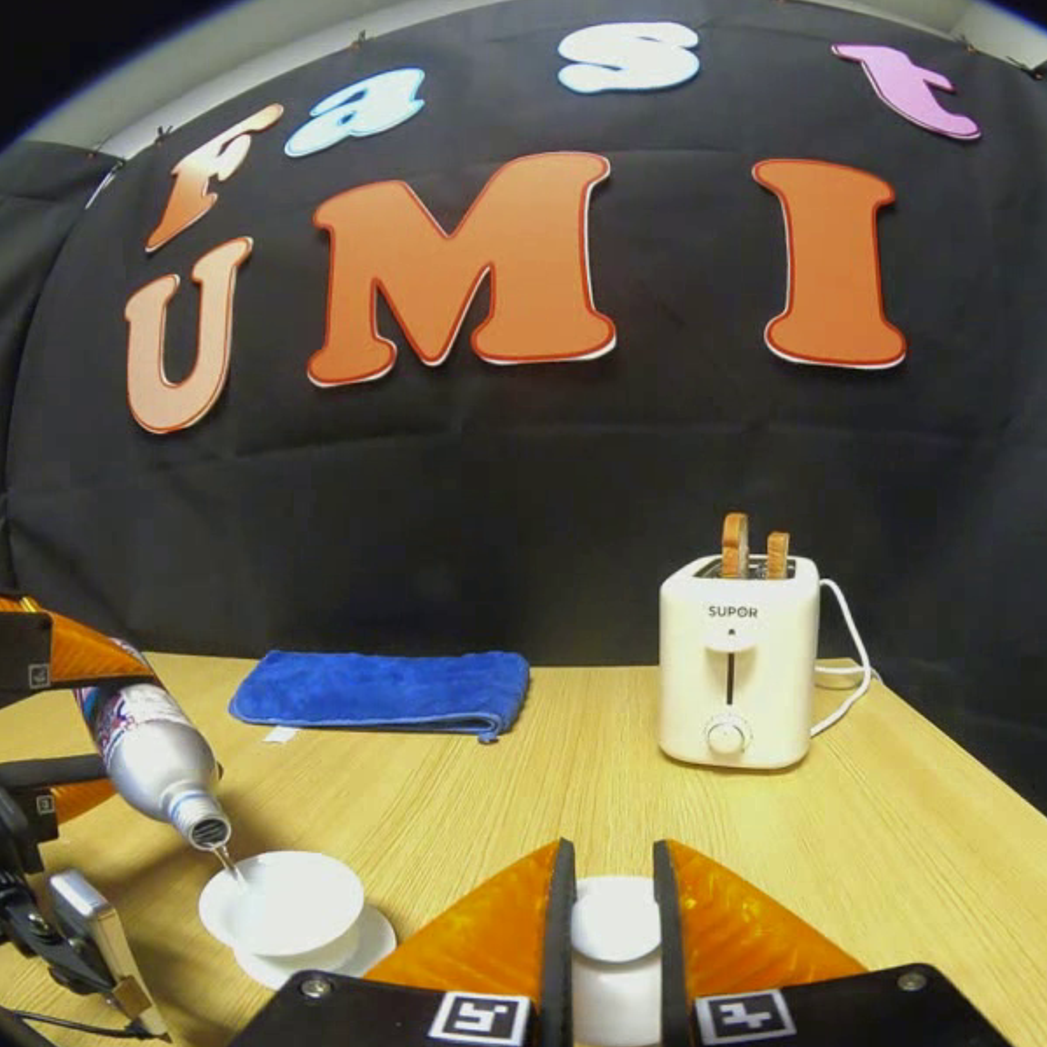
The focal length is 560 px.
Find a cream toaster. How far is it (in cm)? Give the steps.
Location: (738, 661)
Endpoints: (658, 632), (816, 650)
Size in the image = √((816 − 658)² + (650 − 632)²) = 159 px
Physical size ≈ 12.0 cm
Depth = focal length × physical size / size in the image = 560 × 12.0 / 159 = 42.3 cm
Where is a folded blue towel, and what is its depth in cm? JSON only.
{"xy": [378, 693], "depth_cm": 57.0}
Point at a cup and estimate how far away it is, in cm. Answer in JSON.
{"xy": [287, 902], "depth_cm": 18.2}
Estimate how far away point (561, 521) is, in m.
0.612
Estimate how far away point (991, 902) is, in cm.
20.9
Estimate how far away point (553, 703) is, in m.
0.586
